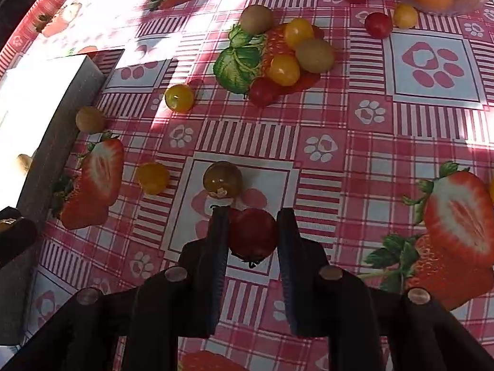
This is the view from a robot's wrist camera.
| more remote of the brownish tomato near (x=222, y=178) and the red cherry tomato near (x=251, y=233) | The brownish tomato. |
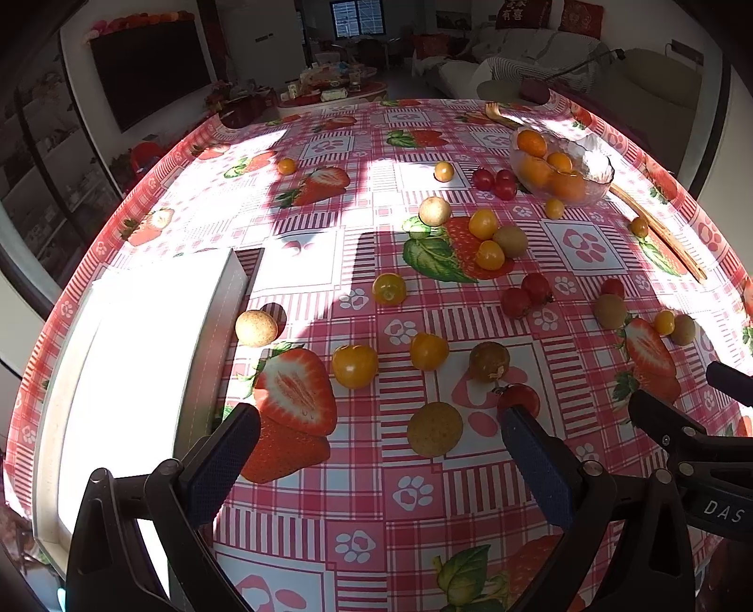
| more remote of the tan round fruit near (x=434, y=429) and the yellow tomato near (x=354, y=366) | The yellow tomato. |
